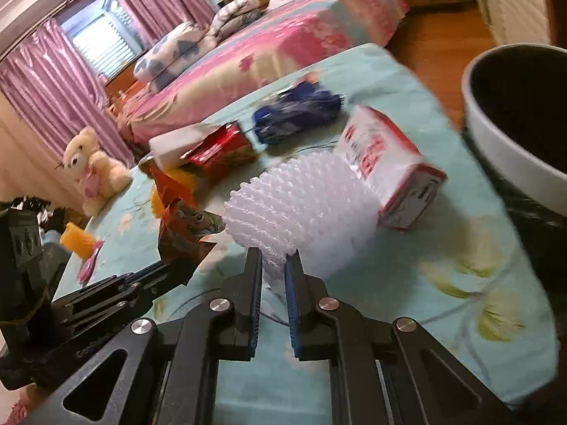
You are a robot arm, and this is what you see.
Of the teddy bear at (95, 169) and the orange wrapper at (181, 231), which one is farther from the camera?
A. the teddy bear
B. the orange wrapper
A

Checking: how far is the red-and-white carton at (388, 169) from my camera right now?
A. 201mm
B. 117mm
B

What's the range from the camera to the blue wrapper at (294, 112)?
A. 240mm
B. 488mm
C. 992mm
A

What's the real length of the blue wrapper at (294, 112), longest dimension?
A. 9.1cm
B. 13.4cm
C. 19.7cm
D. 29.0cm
A

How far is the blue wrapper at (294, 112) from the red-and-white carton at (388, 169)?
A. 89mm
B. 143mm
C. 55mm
B

